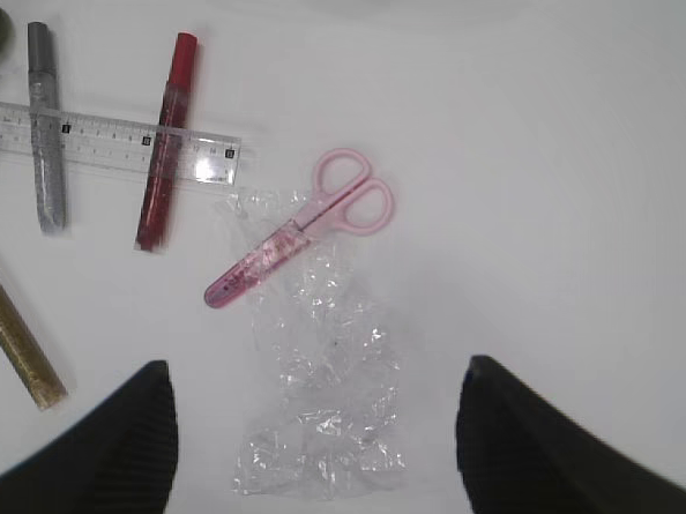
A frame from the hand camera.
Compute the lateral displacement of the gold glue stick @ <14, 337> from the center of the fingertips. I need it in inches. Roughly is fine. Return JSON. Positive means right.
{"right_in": -7}
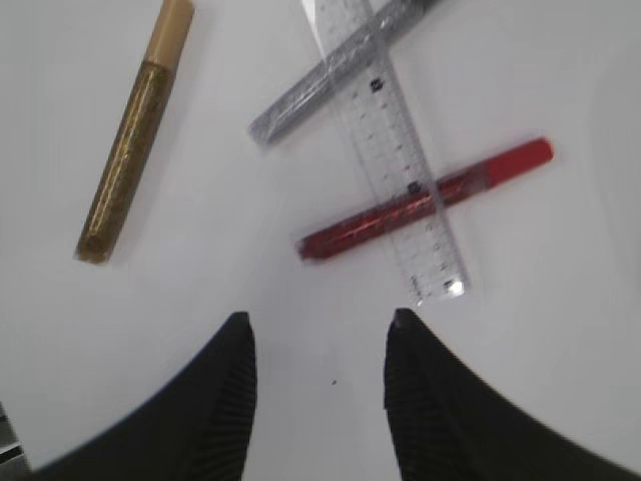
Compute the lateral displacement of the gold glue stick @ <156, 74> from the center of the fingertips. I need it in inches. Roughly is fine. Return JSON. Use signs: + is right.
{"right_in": -3}
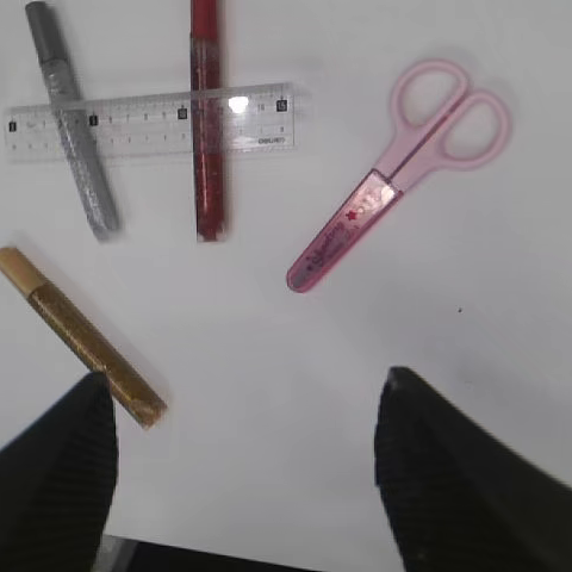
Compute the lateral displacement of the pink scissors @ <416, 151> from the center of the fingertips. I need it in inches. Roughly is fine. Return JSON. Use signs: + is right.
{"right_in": 3}
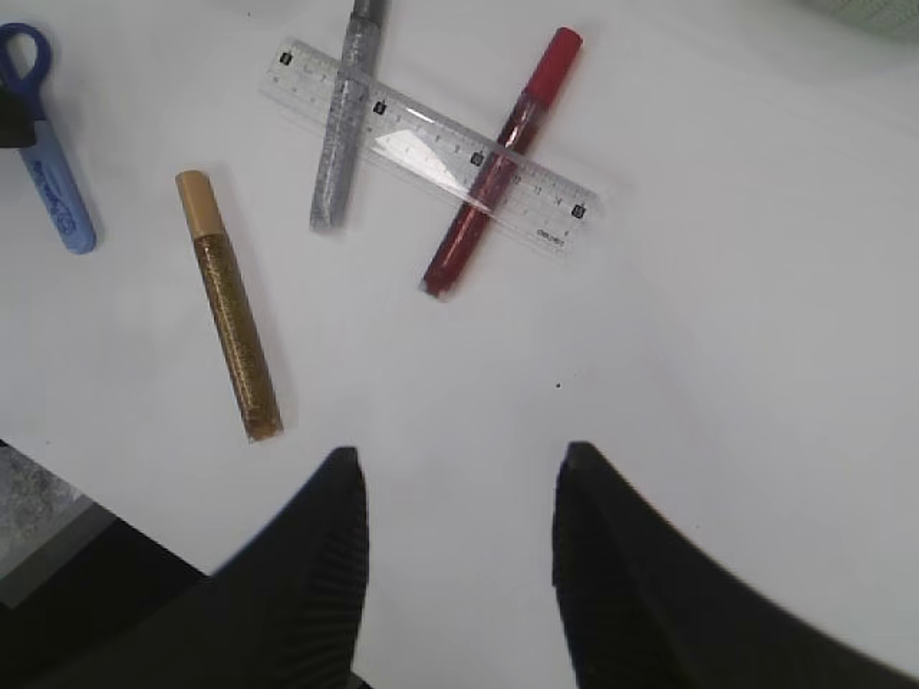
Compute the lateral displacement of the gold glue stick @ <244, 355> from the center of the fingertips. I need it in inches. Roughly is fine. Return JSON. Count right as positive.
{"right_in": -4}
